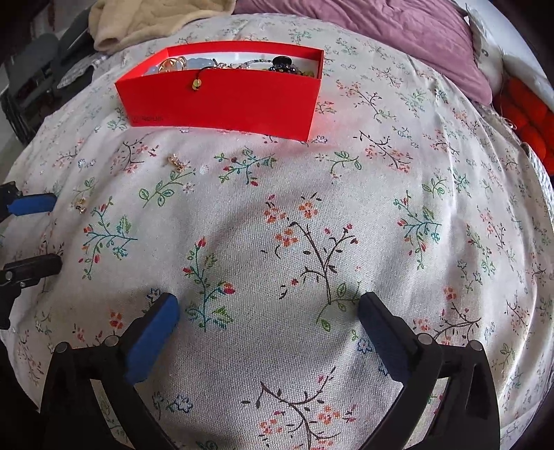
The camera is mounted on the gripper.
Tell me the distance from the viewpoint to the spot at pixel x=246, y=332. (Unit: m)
~0.093 meters
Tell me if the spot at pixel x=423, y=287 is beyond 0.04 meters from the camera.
yes
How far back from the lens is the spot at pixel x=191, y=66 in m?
~0.143 meters
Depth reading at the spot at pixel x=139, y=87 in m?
~0.122 meters
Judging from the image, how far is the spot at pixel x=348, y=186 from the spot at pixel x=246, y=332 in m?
~0.106 meters
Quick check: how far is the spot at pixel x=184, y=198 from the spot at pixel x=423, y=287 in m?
~0.161 meters
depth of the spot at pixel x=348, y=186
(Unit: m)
~0.129 meters
